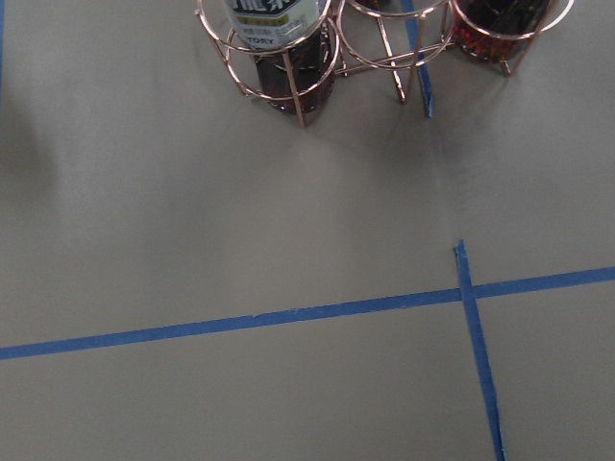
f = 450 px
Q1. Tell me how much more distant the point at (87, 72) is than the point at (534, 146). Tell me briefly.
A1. The gap is 7.1 centimeters.

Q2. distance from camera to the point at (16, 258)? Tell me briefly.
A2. 39.7 centimeters, roughly.

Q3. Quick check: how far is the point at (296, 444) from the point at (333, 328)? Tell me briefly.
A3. About 8.9 centimeters.

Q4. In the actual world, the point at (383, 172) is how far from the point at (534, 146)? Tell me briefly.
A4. Best guess: 12.0 centimeters.

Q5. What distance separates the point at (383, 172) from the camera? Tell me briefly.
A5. 36.8 centimeters from the camera.

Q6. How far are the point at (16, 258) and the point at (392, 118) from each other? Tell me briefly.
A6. Around 35.2 centimeters.

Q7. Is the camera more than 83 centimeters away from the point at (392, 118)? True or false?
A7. False

